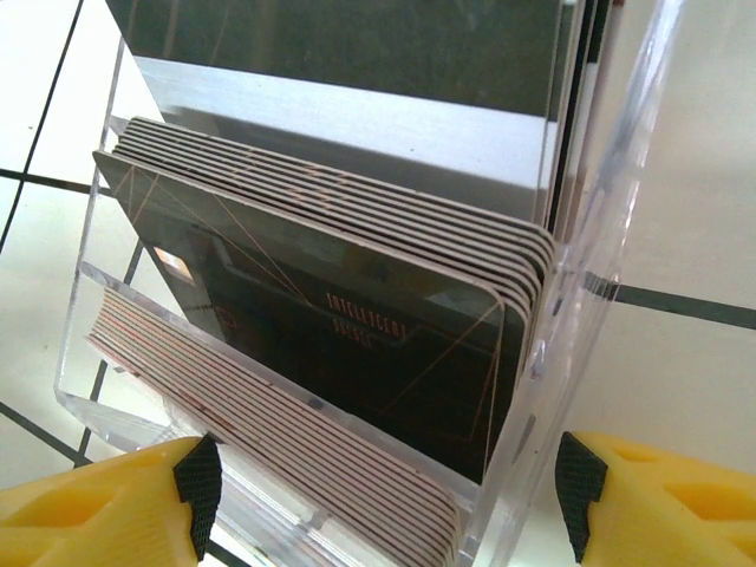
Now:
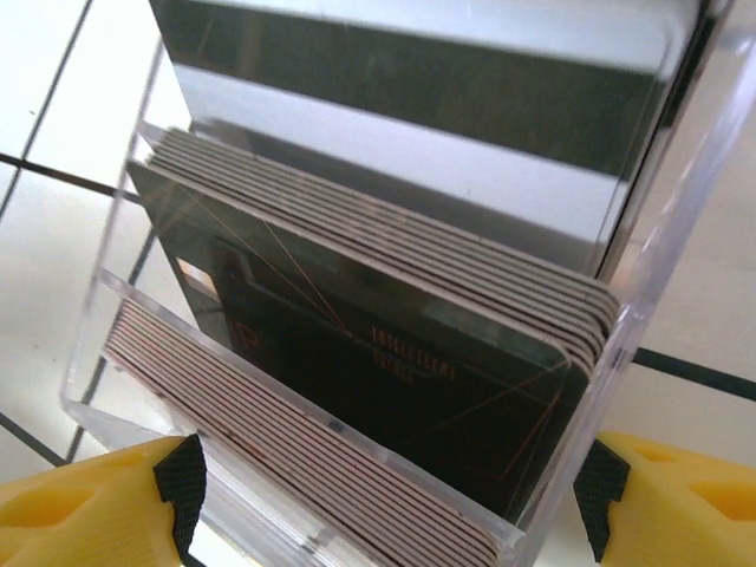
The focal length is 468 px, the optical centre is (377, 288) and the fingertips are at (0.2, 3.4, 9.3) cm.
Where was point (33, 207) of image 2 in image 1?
[36, 216]
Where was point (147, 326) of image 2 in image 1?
[126, 313]
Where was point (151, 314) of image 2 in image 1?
[129, 301]
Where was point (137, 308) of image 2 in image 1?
[115, 297]
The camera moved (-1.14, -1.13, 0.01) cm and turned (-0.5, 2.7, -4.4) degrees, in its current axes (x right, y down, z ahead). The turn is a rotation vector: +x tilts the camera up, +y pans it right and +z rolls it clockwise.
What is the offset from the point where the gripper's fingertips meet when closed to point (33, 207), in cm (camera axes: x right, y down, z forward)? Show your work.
In image 1: (36, 216)
Lens distortion: small
Without the rotation = (36, 216) rotated by (0.5, -2.7, 4.4) degrees = (7, 181)
Disparity in x = 7 - 33 = -26 px
Pixels from centre = 7 - 377 = -370 px
Depth = (focal length * move right - pixels from centre * move ahead) / disparity = (468 * (-1.14) - (-370) * 0.01) / (-26) = (-533.52 - (-3.7)) / (-26) = -529.82 / (-26) = 20.4 cm
Right of the camera ≈ -15.2 cm
Down from the camera ≈ -3.6 cm
Offset = (right, down, depth) - fingertips = (-15.2, -3.6, 20.4) - (0.2, 3.4, 9.3) = (-15.4, -7.0, 11.1) cm
Would the fingertips close on that exact spot? no
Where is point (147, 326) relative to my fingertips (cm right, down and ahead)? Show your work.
In image 1: (126, 313)
Lens distortion: small
Without the rotation = (126, 313) rotated by (0.5, -2.7, 4.4) degrees = (96, 289)
Disparity in x = 96 - 147 = -51 px
Pixels from centre = 96 - 377 = -281 px
Depth = (focal length * move right - pixels from centre * move ahead) / disparity = (468 * (-1.14) - (-281) * 0.01) / (-51) = (-533.52 - (-2.81)) / (-51) = -530.71 / (-51) = 10.4 cm
Right of the camera = (x - centre x) * depth / focal length = (147 - 377) * 10.4 / 468 = -5.1 cm
Down from the camera = (y - centre y) * depth / focal length = (326 - 288) * 10.4 / 468 = 0.8 cm
Offset = (right, down, depth) - fingertips = (-5.1, 0.8, 10.4) - (0.2, 3.4, 9.3) = (-5.3, -2.6, 1.1) cm
Would the fingertips close on that exact spot? no
